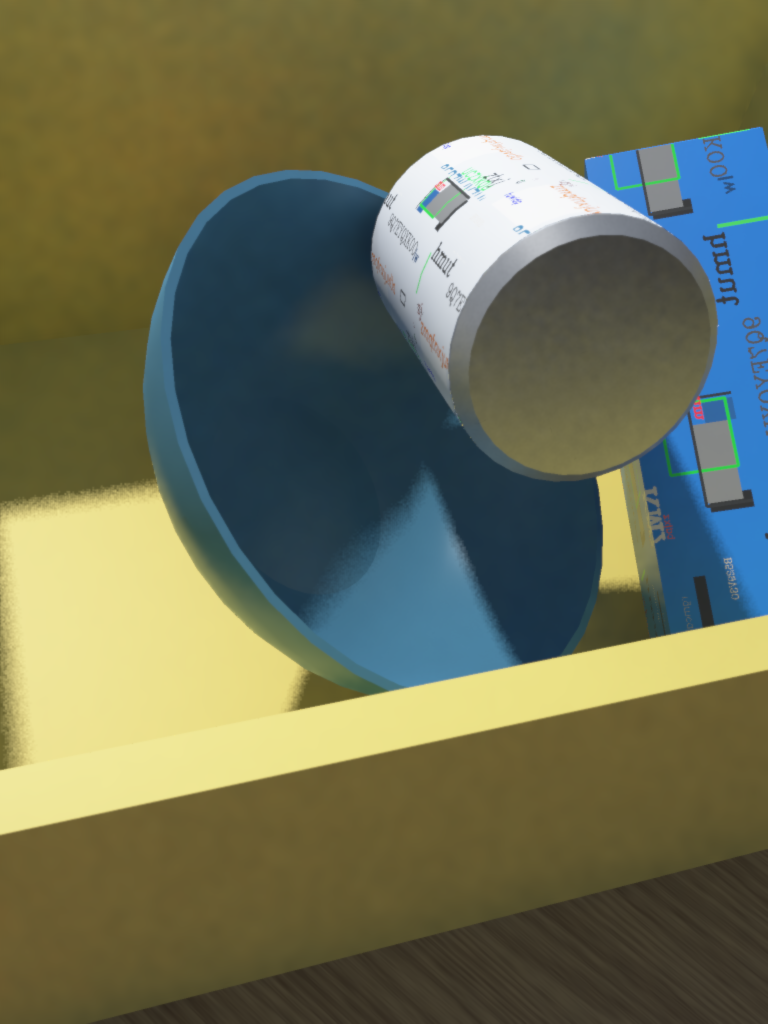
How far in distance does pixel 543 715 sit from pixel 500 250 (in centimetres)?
11.6

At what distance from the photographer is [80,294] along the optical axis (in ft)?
1.617

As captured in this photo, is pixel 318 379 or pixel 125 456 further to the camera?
pixel 125 456

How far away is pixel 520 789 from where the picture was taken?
278 mm

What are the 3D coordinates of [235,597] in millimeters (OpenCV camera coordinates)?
(-39, 22, 297)

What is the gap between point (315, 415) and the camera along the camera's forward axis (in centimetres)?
40.3

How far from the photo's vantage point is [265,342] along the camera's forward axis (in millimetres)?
390

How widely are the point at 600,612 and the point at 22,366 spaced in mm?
269

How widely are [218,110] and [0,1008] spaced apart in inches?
12.49

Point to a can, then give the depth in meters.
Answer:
(543, 307), 0.286 meters

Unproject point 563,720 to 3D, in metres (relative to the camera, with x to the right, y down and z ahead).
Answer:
(0.039, 0.045, 0.247)

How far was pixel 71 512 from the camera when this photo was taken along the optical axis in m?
0.458

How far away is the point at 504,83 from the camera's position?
0.461 m

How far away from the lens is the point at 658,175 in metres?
0.409

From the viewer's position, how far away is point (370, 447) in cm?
41.4

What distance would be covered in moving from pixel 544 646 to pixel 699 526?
0.217 ft

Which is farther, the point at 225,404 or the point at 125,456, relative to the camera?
the point at 125,456

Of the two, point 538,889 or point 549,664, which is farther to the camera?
point 538,889
